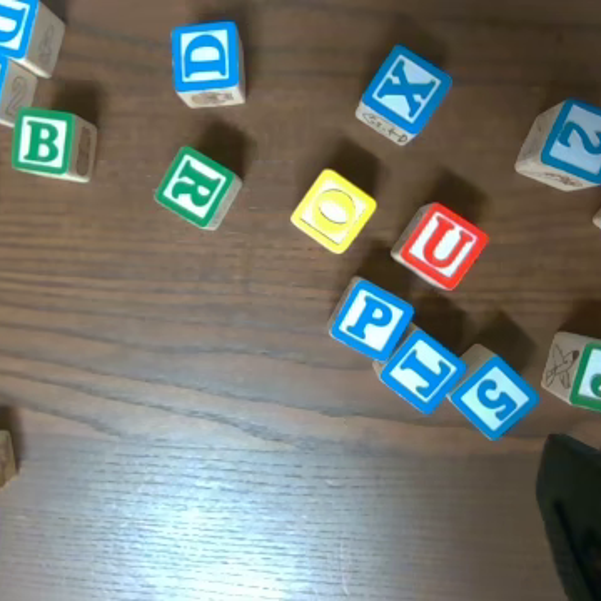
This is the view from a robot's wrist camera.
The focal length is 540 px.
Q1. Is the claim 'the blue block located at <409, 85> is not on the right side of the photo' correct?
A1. no

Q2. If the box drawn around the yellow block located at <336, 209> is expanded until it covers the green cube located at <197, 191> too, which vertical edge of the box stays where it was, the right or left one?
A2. right

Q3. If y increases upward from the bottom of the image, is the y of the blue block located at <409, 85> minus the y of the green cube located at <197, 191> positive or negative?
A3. positive

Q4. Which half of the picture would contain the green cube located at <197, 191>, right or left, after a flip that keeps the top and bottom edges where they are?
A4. right

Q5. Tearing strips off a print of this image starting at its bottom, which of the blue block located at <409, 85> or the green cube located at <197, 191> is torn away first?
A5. the green cube

